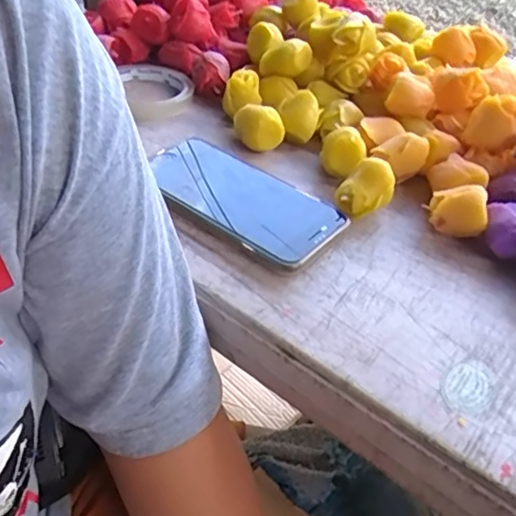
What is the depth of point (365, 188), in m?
0.41
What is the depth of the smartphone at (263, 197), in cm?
42.6
